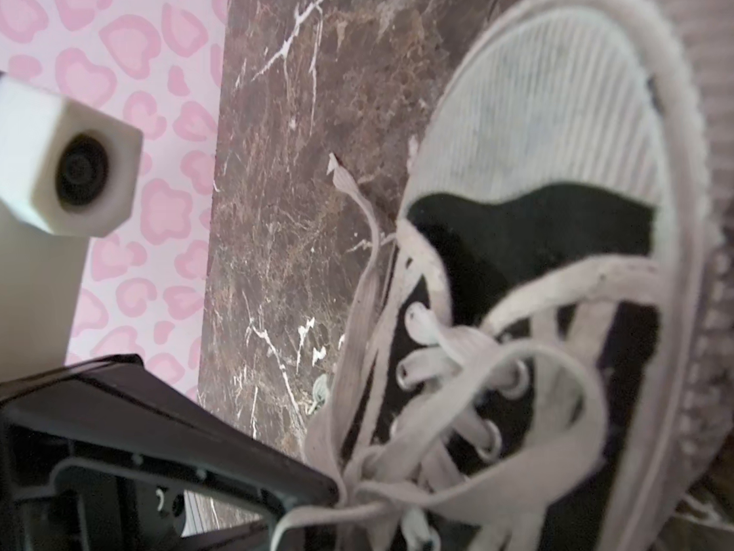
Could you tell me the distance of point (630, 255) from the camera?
0.275 feet

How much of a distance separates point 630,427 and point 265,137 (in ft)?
1.218

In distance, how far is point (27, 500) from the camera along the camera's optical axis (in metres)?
0.092

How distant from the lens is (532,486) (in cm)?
8.6

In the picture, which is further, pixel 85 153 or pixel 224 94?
pixel 224 94

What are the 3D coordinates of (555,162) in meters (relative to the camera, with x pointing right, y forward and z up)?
(0.037, 0.094, 0.021)

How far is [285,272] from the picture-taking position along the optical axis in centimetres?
33.7

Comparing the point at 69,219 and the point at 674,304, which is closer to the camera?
the point at 674,304

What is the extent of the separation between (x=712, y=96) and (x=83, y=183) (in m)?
0.138

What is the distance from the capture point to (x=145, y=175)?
62.0cm

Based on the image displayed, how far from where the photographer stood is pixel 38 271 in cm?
11.7

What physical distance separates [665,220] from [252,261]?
14.52 inches

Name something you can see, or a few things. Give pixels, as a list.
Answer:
- lace (478, 424)

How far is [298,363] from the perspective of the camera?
0.304 meters

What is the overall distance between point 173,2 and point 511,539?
716mm

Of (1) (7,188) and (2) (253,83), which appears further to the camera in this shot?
(2) (253,83)

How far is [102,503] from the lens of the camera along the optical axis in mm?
104

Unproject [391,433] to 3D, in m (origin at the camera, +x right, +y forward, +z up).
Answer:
(0.006, 0.121, -0.041)
